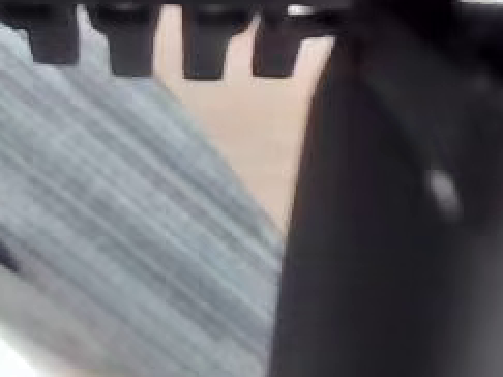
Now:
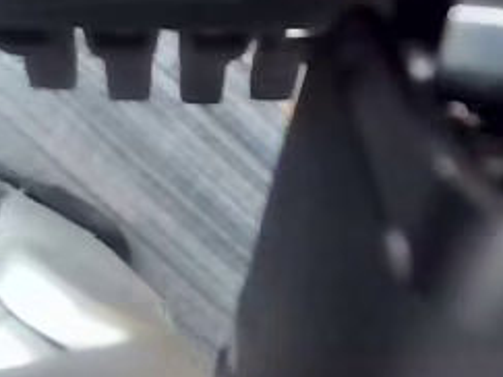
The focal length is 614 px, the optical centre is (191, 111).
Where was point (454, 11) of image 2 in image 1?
moved
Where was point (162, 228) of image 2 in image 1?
[55, 237]
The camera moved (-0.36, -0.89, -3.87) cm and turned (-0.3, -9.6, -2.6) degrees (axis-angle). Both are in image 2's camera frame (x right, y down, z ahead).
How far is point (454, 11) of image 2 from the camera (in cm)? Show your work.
Same point in image 1: it moved, so can't triangulate
Depth by eye ≈ 5.3 cm
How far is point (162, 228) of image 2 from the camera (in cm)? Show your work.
Same point in image 1: (55, 237)
Lens distortion: small
With the camera's turn undone = (55, 237) rotated by (0.3, 9.6, 2.6) degrees = (155, 227)
Disparity in x = 155 - 162 = -7 px, too small to triangulate
Depth by eye ≈ 57.6 cm
